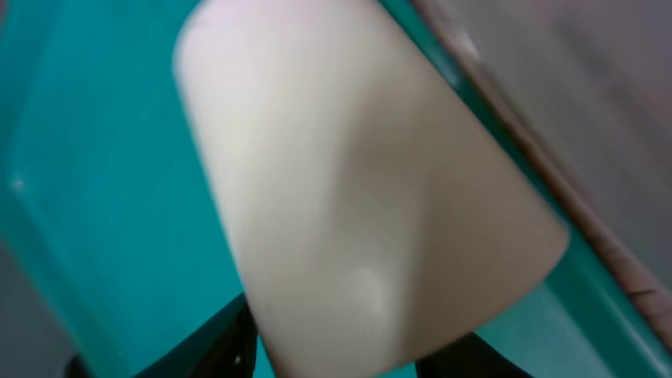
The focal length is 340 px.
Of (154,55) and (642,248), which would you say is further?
(154,55)

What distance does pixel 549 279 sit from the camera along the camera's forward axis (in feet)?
0.368

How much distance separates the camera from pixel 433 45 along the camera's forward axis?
0.105m

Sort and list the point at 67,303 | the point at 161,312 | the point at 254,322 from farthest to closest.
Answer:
the point at 67,303
the point at 161,312
the point at 254,322

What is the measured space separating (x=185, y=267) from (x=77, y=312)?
0.127 meters

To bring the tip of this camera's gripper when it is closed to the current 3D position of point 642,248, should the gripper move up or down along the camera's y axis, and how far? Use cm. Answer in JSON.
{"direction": "up", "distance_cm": 1.7}

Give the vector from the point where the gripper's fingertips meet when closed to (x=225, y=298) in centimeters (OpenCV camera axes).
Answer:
(-5.9, 2.6, 9.2)

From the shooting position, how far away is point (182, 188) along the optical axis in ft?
0.596

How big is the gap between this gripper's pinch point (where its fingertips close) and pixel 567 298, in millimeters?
79

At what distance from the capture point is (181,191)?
7.20 inches

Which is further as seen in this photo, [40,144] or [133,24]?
[40,144]

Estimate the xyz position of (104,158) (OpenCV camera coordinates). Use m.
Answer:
(-0.139, -0.018, 0.206)

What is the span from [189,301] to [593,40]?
220 millimetres

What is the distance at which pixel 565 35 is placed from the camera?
0.310 feet

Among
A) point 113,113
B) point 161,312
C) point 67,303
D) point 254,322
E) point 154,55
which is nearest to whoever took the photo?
point 254,322

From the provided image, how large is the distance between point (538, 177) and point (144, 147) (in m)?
0.188

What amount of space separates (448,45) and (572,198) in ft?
0.192

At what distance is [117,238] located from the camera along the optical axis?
220mm

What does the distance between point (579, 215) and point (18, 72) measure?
294 millimetres

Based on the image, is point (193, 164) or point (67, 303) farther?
point (67, 303)

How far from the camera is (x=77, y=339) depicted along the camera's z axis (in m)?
0.247

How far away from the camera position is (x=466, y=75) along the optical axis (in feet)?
0.339

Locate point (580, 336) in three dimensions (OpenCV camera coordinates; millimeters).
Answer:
(82, 50, 113)

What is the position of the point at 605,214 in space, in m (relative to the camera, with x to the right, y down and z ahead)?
(0.079, 0.008, 0.098)

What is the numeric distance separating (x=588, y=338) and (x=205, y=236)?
6.70 inches

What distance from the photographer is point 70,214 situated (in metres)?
0.238

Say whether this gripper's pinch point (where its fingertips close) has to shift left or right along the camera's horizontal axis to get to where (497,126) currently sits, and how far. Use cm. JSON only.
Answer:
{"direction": "right", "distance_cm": 5.1}
